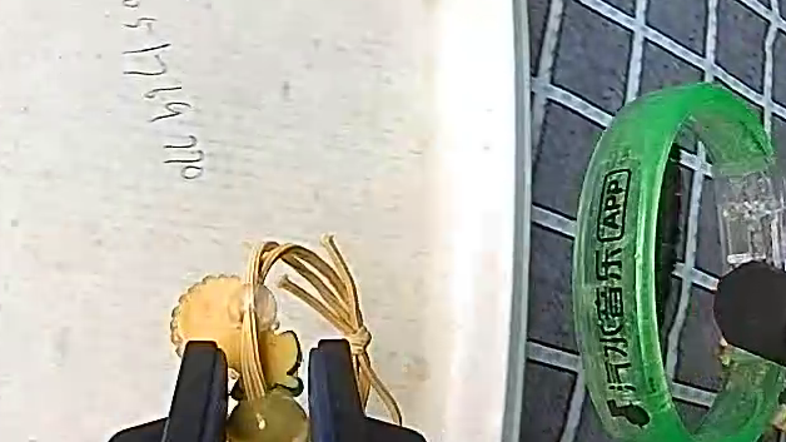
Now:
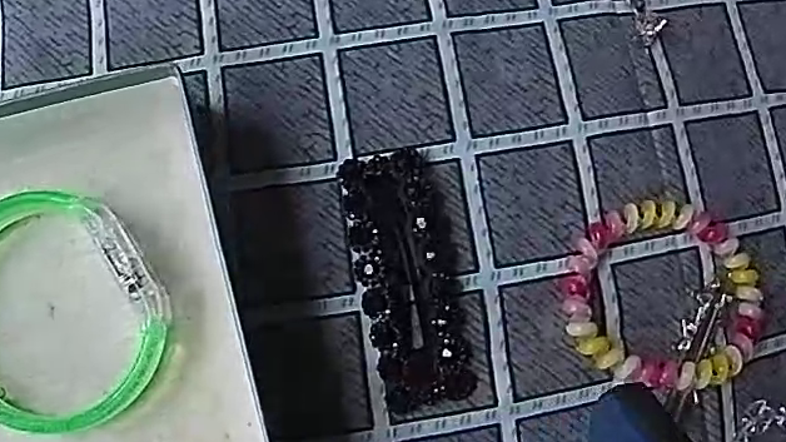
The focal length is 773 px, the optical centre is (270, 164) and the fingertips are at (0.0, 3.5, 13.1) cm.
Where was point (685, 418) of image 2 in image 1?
out of view
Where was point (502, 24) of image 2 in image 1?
[741, 91]
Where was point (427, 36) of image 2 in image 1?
[699, 68]
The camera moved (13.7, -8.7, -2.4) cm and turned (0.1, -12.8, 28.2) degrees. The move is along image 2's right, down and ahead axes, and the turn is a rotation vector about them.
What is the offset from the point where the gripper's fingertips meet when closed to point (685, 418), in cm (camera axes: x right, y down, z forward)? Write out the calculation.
In image 1: out of view, so can't triangulate
Depth ≈ 22.1 cm
Right of the camera ≈ 13.8 cm
Down from the camera ≈ 8.4 cm
Offset = (right, down, depth) - fingertips = (13.8, 8.4, 22.1) - (0.0, 3.5, 13.1) = (13.8, 4.9, 9.0) cm
Between the fingers? no
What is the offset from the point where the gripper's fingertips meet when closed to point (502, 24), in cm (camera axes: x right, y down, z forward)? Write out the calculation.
In image 1: (741, 91)
Lens distortion: too large to triangulate
Depth ≈ 26.1 cm
Right of the camera ≈ 8.2 cm
Down from the camera ≈ -5.0 cm
Offset = (right, down, depth) - fingertips = (8.2, -5.0, 26.1) - (0.0, 3.5, 13.1) = (8.2, -8.5, 13.0) cm
Between the fingers? no
